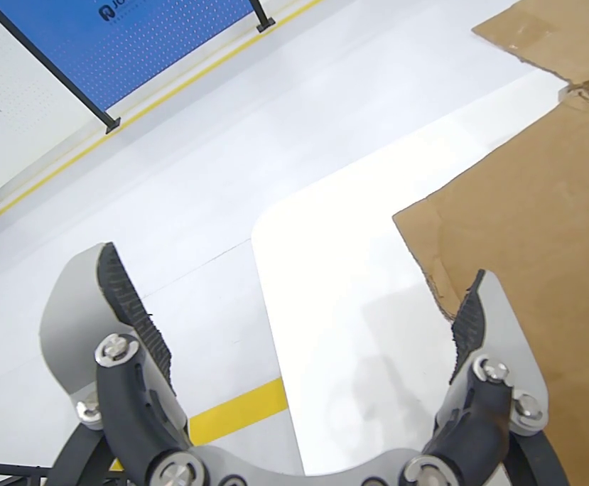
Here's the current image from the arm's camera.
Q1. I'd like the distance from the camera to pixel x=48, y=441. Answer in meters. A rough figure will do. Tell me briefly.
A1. Depth: 1.2 m.

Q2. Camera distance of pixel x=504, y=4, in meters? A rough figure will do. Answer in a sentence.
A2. That's 1.6 m.

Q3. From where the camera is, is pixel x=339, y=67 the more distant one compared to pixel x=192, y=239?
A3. Yes.

